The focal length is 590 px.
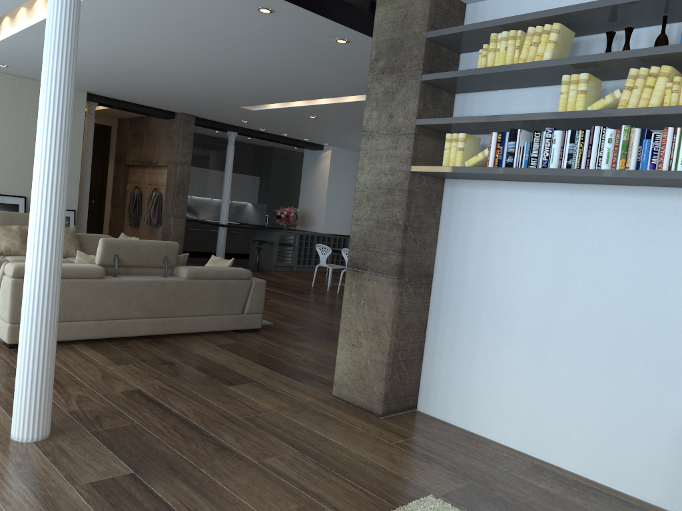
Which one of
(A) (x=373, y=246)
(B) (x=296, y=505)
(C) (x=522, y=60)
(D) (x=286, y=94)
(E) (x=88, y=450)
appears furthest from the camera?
(D) (x=286, y=94)

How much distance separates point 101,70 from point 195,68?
5.38 ft

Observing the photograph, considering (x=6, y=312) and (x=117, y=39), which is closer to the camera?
(x=6, y=312)

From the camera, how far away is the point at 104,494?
2.70 meters

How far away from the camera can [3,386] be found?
3.97 m

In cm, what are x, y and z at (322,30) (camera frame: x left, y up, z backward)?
(16, 199, -523)

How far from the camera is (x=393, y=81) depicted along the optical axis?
4173 mm

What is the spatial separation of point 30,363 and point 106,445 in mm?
598

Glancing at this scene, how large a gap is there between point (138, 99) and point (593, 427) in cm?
913

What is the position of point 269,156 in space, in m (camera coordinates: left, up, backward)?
(1.89, 2.61, -15.58)

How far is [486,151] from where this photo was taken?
3.70 metres

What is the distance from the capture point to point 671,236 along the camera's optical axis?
10.6 ft

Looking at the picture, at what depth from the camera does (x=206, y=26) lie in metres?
5.48

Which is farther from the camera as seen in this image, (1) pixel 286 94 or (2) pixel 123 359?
(1) pixel 286 94

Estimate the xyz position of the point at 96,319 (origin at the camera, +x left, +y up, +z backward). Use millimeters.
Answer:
(2189, -575, -5282)

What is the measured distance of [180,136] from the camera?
441 inches

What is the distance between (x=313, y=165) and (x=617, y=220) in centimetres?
1129

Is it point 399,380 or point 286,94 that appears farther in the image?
point 286,94

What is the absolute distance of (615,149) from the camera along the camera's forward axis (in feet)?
10.2

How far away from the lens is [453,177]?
13.6 feet

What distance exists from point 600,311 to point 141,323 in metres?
4.02

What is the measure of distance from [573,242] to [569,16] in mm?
1310

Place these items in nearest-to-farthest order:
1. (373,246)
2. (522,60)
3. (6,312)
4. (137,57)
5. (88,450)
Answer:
(88,450)
(522,60)
(373,246)
(6,312)
(137,57)
